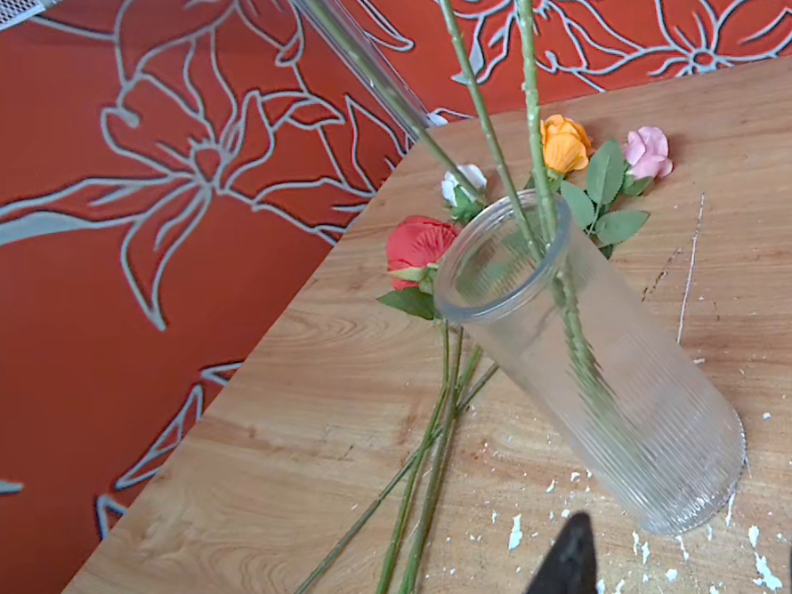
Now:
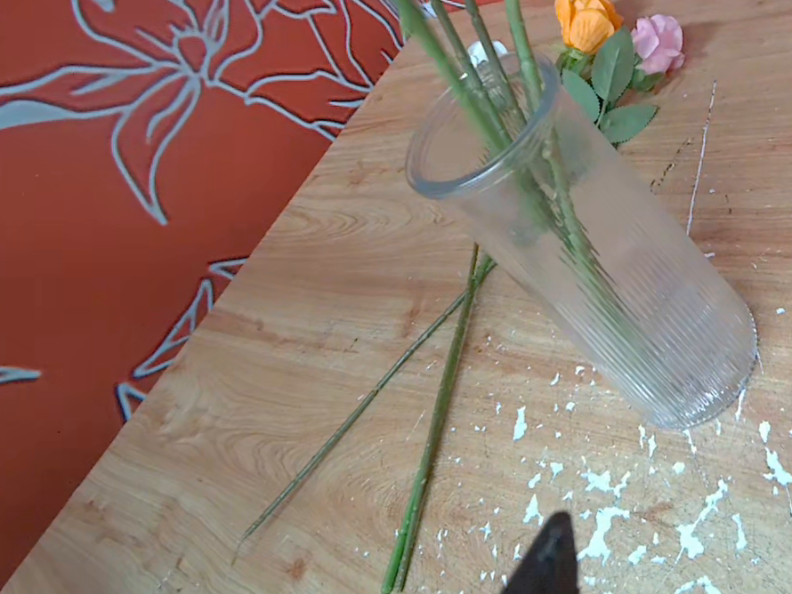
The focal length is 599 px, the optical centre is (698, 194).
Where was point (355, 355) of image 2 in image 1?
[350, 463]
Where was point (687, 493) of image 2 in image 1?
out of view
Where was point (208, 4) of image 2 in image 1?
[226, 118]
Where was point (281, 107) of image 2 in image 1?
[286, 213]
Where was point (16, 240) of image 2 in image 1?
[17, 348]
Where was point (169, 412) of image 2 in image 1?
[151, 525]
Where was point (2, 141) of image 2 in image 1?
[17, 251]
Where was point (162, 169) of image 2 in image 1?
[166, 275]
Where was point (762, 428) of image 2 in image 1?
[751, 532]
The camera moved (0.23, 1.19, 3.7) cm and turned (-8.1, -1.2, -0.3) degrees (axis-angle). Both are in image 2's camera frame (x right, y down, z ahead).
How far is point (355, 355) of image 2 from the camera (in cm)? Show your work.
Match in image 1: (350, 463)
Lens distortion: small, but non-square pixels can throw off triangulation
Depth by eye: about 49.5 cm
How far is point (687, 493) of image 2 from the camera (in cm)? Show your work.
Match in image 1: out of view, so can't triangulate
Depth by eye: about 31.7 cm
